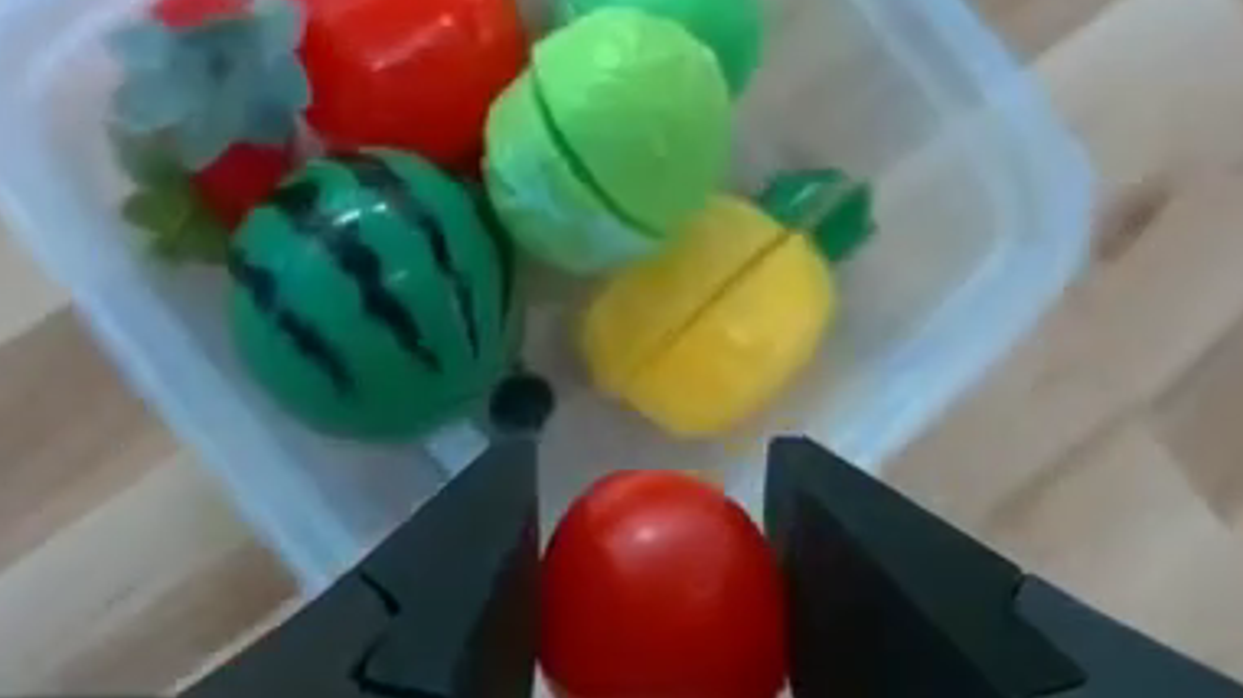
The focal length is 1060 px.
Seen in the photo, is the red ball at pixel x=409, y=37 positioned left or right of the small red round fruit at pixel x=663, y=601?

left

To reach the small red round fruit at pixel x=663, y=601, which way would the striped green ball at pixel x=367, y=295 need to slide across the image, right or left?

right

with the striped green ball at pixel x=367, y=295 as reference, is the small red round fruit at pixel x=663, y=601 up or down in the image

down

